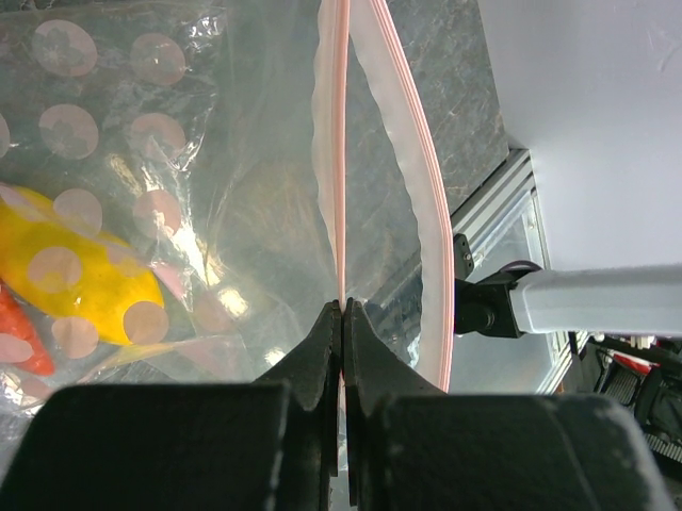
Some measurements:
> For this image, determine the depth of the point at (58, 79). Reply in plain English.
I'd say 27.4 centimetres.
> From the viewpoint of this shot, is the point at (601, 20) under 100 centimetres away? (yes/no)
yes
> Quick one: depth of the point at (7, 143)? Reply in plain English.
26.4 centimetres or so.
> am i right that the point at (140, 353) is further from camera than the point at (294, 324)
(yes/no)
no
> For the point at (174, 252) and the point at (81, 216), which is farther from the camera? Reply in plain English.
Looks like the point at (174, 252).
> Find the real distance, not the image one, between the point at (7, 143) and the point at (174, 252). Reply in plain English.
About 12.7 centimetres.
